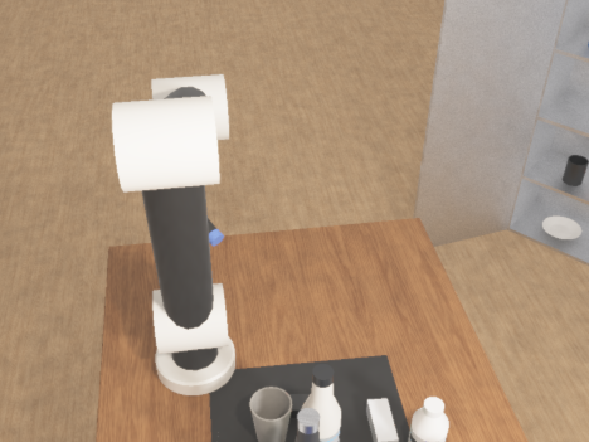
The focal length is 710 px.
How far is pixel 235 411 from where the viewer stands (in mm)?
1216

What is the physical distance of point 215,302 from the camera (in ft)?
3.87

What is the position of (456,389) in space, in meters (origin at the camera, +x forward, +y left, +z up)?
(1.259, -0.288, -0.301)

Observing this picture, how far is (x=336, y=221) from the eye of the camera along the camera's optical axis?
2.95m

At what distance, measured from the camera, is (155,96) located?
114.3 cm

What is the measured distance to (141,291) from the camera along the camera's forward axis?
144.9 centimetres

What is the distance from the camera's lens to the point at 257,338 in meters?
1.35

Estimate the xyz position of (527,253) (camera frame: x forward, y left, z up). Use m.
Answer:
(2.792, -0.917, -0.129)

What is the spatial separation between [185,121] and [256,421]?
20.49 inches

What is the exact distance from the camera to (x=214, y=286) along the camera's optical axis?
1212 millimetres

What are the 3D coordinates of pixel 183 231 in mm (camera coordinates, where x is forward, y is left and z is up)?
(957, 151, -14)

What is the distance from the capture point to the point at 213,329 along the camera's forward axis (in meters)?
1.17

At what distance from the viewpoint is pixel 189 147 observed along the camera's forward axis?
2.729 feet
